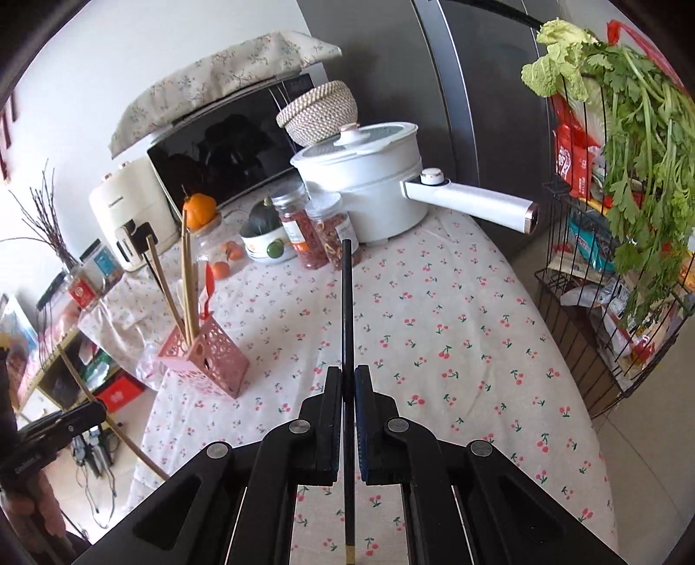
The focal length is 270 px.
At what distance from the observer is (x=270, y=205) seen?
19.31 inches

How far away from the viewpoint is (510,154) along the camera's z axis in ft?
1.64

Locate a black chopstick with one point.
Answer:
[346, 304]

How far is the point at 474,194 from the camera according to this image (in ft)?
1.00

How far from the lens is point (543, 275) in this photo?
420 mm

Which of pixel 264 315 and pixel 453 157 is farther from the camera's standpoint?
pixel 453 157

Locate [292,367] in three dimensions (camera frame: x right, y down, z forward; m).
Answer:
(-0.073, 0.079, 0.333)

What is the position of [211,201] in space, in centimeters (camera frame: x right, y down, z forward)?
(-29.3, -22.1, 48.1)

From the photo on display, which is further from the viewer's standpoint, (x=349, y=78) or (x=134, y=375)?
(x=134, y=375)

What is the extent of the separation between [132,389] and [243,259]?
2.690 feet

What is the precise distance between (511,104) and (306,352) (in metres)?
0.71

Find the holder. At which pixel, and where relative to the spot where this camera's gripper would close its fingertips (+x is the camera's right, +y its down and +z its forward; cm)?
(204,361), offset (-17.5, 3.0, 15.4)

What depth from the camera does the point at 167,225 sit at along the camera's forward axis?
23.92 inches

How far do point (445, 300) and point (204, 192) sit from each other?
595 mm

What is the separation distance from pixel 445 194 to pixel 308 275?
10.35 inches

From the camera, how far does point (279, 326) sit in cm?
39.4

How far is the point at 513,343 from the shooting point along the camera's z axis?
25.7 centimetres

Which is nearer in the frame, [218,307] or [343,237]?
[343,237]

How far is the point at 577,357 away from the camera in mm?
350
